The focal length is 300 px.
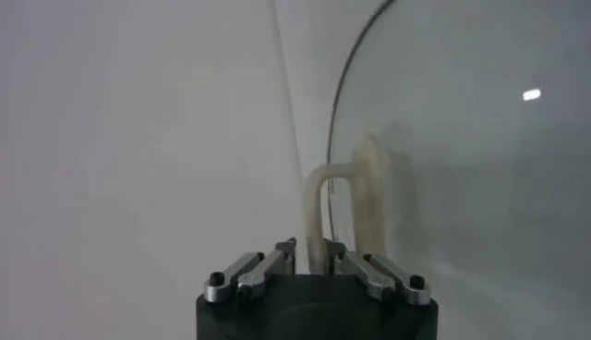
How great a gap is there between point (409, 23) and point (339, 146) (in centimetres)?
14.9

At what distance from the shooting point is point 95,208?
421 millimetres

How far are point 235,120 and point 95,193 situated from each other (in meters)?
0.22

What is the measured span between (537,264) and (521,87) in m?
0.08

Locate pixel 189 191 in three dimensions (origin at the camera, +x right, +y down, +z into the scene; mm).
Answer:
(-159, 30, 451)

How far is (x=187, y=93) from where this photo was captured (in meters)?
0.45

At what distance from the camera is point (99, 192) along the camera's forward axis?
16.61 inches

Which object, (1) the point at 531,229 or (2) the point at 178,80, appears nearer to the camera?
(1) the point at 531,229

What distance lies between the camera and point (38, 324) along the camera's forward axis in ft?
1.34

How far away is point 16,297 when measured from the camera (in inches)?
15.83

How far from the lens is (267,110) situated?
0.48 m

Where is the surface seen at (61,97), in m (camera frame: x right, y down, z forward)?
(-0.320, -0.100, 0.408)

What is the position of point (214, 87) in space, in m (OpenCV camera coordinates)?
(-0.124, -0.126, 0.456)

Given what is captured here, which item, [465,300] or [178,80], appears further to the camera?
[178,80]

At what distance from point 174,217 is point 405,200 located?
338 mm

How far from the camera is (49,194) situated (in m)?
0.41

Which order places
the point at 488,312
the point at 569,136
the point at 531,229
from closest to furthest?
the point at 569,136, the point at 531,229, the point at 488,312

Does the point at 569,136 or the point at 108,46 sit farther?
the point at 108,46

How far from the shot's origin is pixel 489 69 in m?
0.14

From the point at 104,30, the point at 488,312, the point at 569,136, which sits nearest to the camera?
the point at 569,136

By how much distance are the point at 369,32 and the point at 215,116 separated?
0.954ft

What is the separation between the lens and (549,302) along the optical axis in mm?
135

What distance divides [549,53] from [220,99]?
1.340 ft
